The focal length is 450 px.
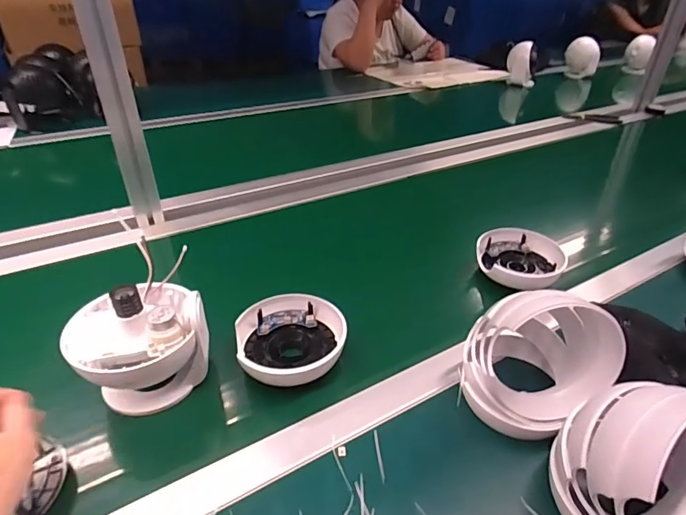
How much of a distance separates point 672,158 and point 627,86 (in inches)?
34.40

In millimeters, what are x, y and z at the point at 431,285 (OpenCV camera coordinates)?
(187, 59, 929)

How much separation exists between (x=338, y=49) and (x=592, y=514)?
167.9 centimetres

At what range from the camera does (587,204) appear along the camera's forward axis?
145.0 cm

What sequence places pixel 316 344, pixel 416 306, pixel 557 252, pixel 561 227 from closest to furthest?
pixel 316 344
pixel 557 252
pixel 416 306
pixel 561 227

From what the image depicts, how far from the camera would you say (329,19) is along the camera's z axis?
69.16 inches

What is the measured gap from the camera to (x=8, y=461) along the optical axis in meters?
0.288

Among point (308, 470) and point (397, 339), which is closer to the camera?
point (308, 470)

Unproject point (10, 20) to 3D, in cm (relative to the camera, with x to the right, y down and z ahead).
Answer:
(-144.2, -103.2, 202.7)

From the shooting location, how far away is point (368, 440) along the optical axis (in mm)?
406

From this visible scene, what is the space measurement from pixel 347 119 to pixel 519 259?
3.904 ft

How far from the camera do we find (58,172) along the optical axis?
48.57 inches

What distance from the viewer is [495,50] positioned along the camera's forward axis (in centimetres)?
188.1

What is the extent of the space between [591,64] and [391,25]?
0.791 m

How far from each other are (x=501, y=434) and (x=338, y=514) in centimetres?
16.5

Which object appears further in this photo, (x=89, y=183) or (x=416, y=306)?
(x=89, y=183)

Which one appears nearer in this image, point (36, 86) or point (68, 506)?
point (68, 506)

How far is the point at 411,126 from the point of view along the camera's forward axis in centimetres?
175.9

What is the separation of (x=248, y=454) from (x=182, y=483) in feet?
0.189

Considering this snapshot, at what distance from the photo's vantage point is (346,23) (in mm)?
1727

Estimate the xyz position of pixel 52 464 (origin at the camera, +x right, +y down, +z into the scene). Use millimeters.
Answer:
(-237, 170, 380)

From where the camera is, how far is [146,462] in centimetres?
48.4

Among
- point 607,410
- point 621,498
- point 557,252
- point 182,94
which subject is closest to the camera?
point 621,498
